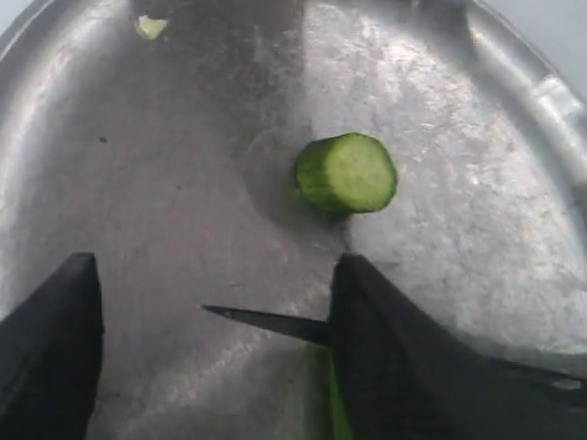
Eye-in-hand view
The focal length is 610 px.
Based on the image, should the gripper go right or left to steer clear of the vegetable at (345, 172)?
(A) left
(B) right
(A)
Imagine sliding the vegetable at (345, 172) to where the steel plate at (120, 145) is: how far left/right, up/down and forward/back does it go, by the camera's axes?
(A) 7.3cm left, 0.9cm up, 1.0cm back
(B) 7.3cm right, 0.9cm up, 1.0cm back
(A)
If the gripper stays put, must the blade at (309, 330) move to the right to align with it?
(A) Yes
(B) No
(B)
